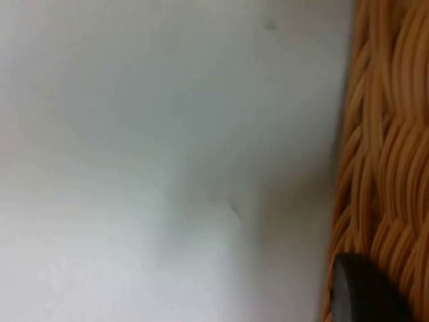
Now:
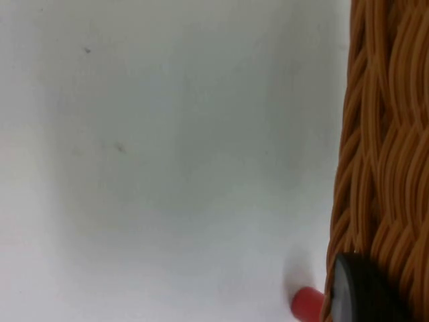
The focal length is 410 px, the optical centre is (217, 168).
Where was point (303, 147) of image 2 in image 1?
out of view
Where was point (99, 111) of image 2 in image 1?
[233, 136]
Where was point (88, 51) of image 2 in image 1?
[263, 23]
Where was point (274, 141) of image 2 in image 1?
out of view
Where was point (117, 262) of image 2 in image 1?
out of view
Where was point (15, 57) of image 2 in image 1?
out of view
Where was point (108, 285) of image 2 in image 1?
out of view
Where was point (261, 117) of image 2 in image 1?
out of view
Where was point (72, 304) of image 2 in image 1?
out of view
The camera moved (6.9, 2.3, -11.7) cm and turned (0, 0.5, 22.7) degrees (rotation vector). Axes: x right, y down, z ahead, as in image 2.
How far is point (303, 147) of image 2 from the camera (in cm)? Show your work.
Same point in image 1: out of view, so can't triangulate
Estimated depth ~ 31.7 cm
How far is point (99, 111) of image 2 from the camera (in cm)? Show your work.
Same point in image 1: (233, 136)
Lens distortion: small
Without the rotation = (233, 136) rotated by (0, -0.5, -22.7) degrees = (216, 133)
Disparity in x = 216 - 99 = 117 px
Pixels from centre = 216 - 217 = -1 px
Depth = (focal length * move right - pixels from centre * move ahead) / disparity = (410 * 6.9 - (-1) * (-11.7)) / 117 = (2829 - 11.7) / 117 = 2817.3 / 117 = 24.1 cm
